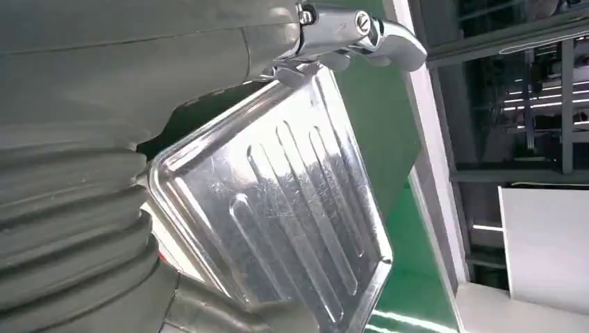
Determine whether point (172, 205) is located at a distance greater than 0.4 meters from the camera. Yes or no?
No.
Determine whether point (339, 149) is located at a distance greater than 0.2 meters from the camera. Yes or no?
Yes.
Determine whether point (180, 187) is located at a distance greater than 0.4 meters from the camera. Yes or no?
No.
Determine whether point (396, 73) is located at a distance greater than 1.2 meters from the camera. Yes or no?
No.
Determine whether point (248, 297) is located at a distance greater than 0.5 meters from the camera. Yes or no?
No.
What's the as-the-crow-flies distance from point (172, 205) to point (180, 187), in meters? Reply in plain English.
The estimated distance from point (180, 187) to point (172, 205) is 0.013 meters.
